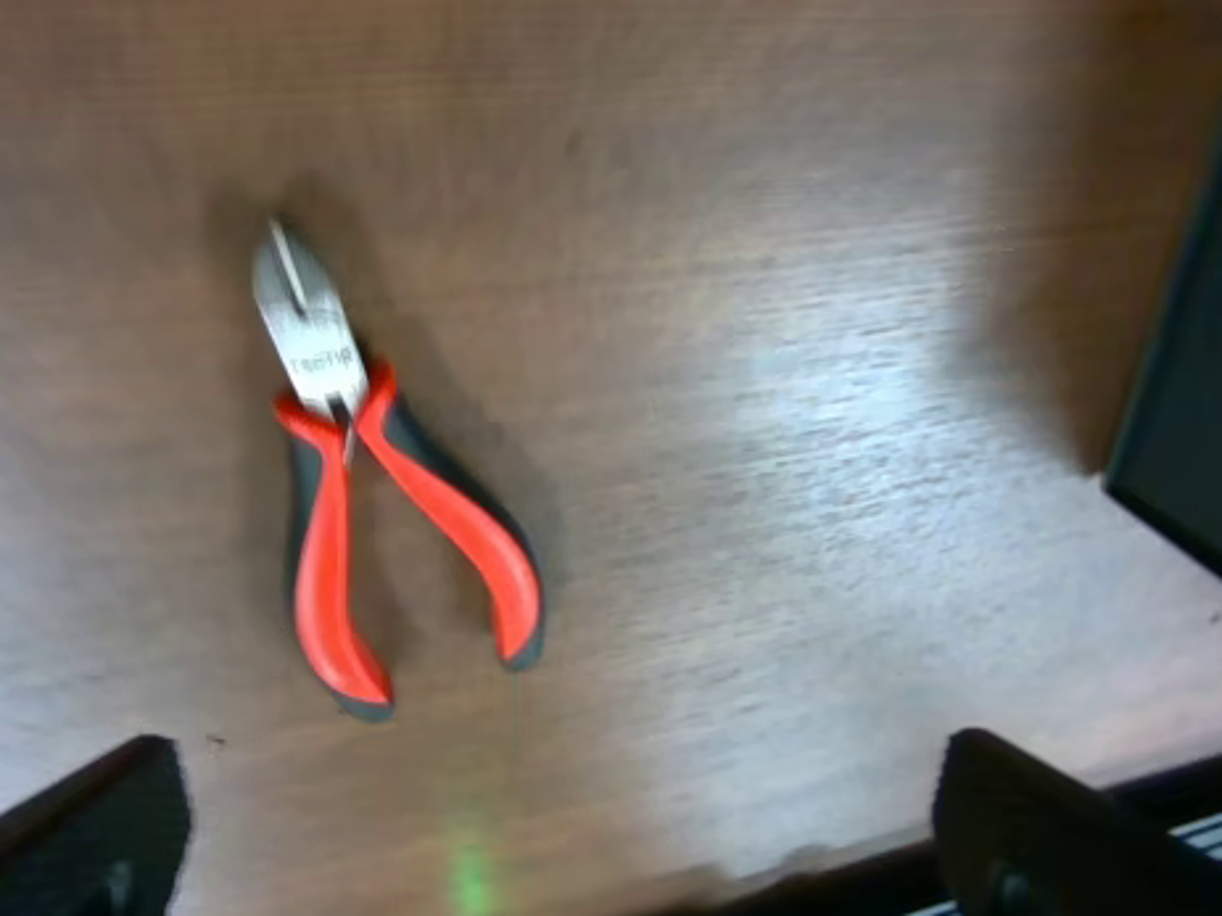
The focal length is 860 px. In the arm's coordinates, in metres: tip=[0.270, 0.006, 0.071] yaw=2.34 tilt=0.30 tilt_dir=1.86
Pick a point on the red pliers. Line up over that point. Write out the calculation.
Red pliers: pixel (344, 407)
Going straight down, the gripper lands at: (444, 406)
Gap right in the picture: about -0.019 m
Gap up in the picture: about 0.008 m
Picture right, in the arm's axes = (cos(yaw), sin(yaw)) = (cos(2.34), sin(2.34)) = (-0.696, 0.718)
Picture up, in the arm's axes = (-sin(yaw), cos(yaw)) = (-0.718, -0.696)
Move = gap right * picture right + gap up * picture up = -0.019 * (-0.696, 0.718) + 0.008 * (-0.718, -0.696) = (0.007, -0.019) m
Goal = tip + move = (0.270, 0.006) + (0.007, -0.019) = (0.277, -0.013) m
Length of the move = sqrt(0.007^2 + (-0.019)^2) = 0.02025 m
Already lined up (within 0.02 m)? 0.02025 >= 0.02, so no
